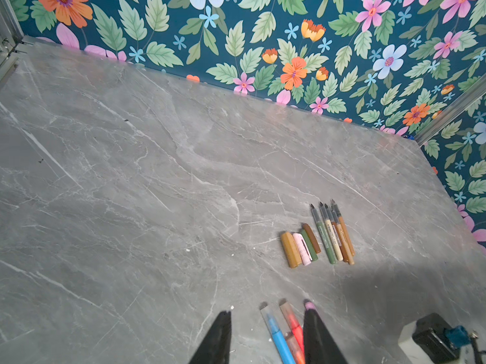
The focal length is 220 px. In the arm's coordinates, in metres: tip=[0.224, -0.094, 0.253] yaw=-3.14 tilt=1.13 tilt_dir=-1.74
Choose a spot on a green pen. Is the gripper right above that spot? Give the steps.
Green pen: at (326, 242)
Going straight down, the gripper lands at: (198, 356)
Offset right in the image ≈ 0.210 m
Offset up in the image ≈ 0.177 m
Image right, in the arm's axes = (cos(yaw), sin(yaw)) = (cos(-3.14), sin(-3.14)) = (-1.000, -0.002)
Image up, in the arm's axes = (-sin(yaw), cos(yaw)) = (0.002, -1.000)
Move = offset right · image right + offset up · image up = 0.210 · (-1.000, -0.002) + 0.177 · (0.002, -1.000) = (-0.210, -0.177) m
Goal = tip + move = (0.224, -0.094) + (-0.210, -0.177) = (0.014, -0.271) m
Distance to move = √((-0.210)² + (-0.177)²) = 0.275 m
Lined up (within 0.02 m)? 0.275 ≥ 0.02, so no
